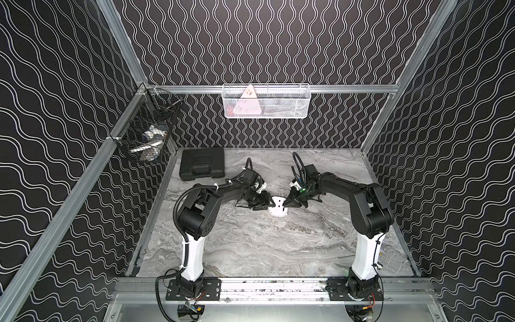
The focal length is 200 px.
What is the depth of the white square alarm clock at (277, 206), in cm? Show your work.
Opposite edges: (277, 196), (277, 216)
Physical size ≈ 9.7 cm
Size in pixels = 216 - 196 = 20 px
Depth = focal length * physical size / size in pixels = 200 * 9.7 / 20 = 97.0 cm
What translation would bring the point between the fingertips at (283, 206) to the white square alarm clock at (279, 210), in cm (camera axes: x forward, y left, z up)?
-1.0, 2.0, -1.6
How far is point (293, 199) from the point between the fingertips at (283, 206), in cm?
10.2
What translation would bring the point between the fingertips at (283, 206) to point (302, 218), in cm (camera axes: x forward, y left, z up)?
-0.5, -9.1, -5.7
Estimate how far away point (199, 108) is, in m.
1.07
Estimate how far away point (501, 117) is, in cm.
54.4
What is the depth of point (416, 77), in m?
0.87
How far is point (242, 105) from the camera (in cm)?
89.0
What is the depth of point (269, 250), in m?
0.86
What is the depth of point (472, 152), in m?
1.09
